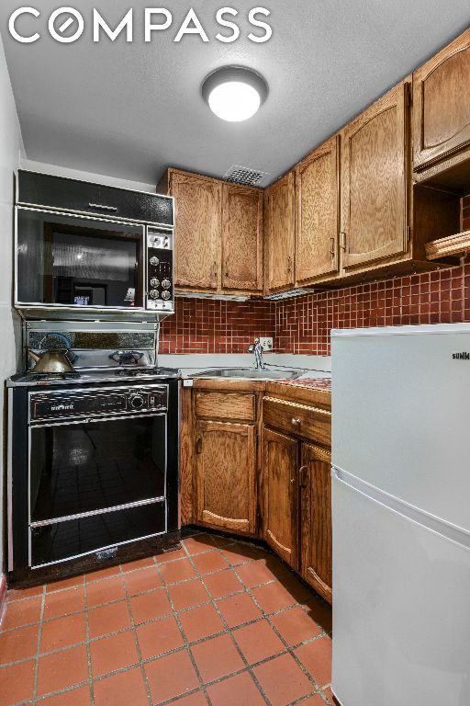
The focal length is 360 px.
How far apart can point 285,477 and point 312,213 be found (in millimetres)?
1454

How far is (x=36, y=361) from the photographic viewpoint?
2.04 m

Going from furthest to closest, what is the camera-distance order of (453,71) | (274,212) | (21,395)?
(274,212) > (21,395) > (453,71)

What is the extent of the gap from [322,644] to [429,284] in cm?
158

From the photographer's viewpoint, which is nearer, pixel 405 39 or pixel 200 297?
pixel 405 39

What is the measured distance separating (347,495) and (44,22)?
1966mm

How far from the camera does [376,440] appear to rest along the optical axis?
3.14 ft

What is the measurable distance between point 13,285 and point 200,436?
1.26m

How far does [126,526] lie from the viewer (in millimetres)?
1905

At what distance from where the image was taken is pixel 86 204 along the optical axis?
1.99 metres

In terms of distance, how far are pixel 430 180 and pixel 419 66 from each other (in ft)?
1.58

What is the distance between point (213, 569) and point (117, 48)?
2.34 m

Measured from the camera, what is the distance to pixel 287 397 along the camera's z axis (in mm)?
1776

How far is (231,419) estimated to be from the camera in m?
2.04

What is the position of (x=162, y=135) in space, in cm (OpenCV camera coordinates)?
(-40, -121, 202)

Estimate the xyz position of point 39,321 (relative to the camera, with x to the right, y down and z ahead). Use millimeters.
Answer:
(-1155, -188, 2154)

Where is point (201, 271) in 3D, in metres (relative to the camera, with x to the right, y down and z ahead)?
(-0.22, -0.54, 2.40)

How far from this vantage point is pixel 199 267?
239 centimetres

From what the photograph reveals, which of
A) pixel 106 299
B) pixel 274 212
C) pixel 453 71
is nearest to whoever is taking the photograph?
pixel 453 71

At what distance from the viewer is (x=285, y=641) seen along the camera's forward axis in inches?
54.1

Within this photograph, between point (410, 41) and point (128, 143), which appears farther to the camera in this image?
point (128, 143)

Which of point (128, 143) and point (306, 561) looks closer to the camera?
point (306, 561)

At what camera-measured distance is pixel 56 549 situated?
1.74 meters
